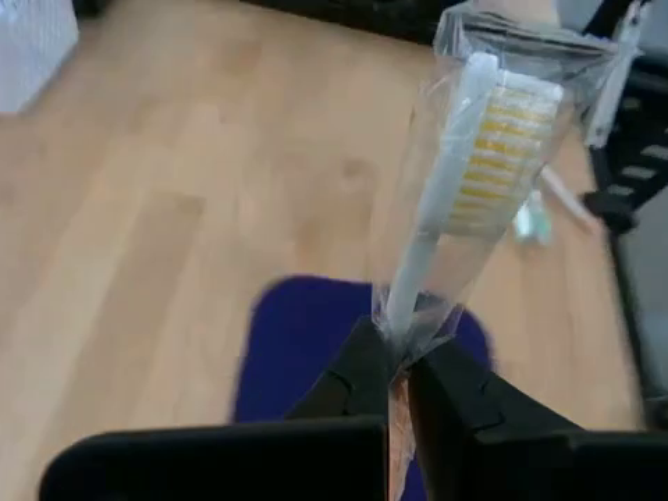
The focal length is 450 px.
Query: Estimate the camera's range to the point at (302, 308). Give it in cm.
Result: That's 34.7 cm.
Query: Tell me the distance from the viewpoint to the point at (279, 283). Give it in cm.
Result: Somewhere near 35.5 cm.
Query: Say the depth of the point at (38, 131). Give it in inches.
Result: Roughly 15.4 in from the viewpoint.
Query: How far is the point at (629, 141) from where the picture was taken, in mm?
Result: Maybe 584 mm.
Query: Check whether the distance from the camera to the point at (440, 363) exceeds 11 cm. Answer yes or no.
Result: No
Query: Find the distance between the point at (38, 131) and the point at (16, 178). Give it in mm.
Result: Around 50 mm.
